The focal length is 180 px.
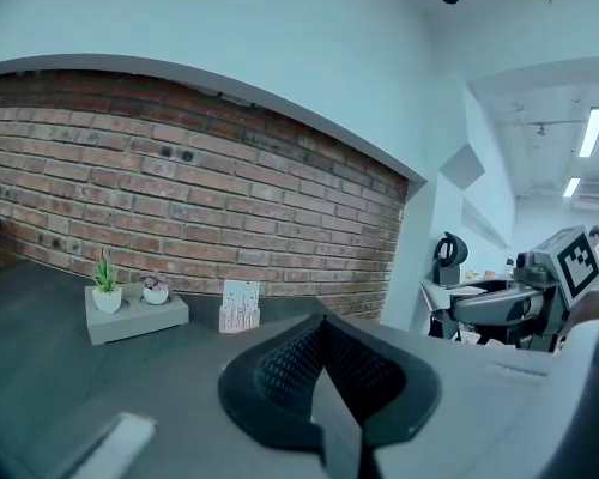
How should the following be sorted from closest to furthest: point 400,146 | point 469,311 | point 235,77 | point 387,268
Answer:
point 469,311 < point 235,77 < point 400,146 < point 387,268

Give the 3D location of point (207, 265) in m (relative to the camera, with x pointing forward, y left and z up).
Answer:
(0.582, 0.306, -0.086)

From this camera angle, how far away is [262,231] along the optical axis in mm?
640

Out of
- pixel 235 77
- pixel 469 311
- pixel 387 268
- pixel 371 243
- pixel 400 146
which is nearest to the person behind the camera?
pixel 469 311

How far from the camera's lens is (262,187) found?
0.613m

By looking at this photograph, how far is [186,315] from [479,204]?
2220 millimetres

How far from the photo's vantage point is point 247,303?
0.460 meters

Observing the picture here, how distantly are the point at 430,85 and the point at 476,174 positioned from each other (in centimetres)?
63.3

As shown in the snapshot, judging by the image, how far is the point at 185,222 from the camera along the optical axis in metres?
0.535

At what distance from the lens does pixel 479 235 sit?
173.9 cm

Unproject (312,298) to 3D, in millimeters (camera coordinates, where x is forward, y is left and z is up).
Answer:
(732, -49, -246)

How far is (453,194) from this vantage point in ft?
2.703

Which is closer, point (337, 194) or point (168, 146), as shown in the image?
point (168, 146)

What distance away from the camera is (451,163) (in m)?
0.694

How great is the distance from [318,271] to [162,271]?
57.1 centimetres

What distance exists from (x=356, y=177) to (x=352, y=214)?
17.1 centimetres

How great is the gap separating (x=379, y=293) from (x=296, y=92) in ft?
3.345

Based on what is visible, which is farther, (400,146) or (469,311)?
(400,146)

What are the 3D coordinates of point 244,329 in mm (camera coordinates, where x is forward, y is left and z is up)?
(446, 145, -235)

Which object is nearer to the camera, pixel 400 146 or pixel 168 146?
pixel 168 146

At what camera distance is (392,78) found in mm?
596

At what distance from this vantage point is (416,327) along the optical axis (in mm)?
826

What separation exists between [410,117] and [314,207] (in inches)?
26.35
